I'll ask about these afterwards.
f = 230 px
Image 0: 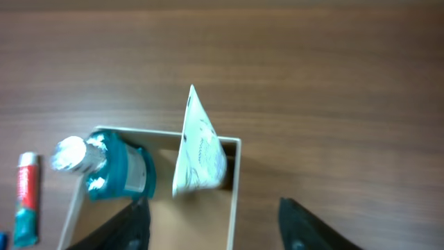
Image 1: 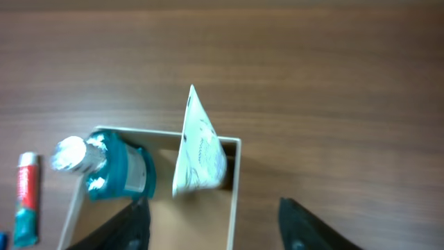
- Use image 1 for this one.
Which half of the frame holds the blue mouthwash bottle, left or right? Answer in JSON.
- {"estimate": "left"}
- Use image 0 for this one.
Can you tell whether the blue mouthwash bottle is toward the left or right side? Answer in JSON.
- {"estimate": "left"}
